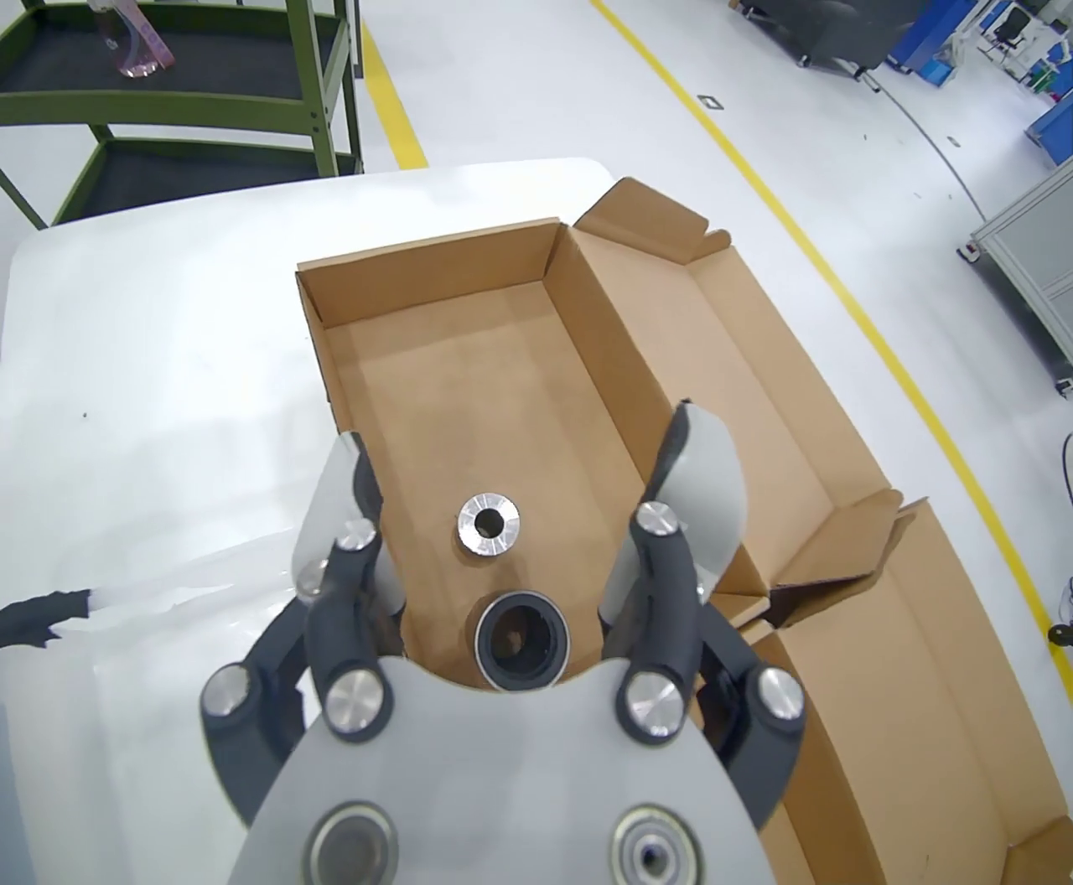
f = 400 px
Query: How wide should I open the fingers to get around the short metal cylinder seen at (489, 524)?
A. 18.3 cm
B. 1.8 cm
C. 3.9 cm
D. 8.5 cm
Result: C. 3.9 cm
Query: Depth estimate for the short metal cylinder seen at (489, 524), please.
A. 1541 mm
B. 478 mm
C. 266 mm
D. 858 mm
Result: C. 266 mm
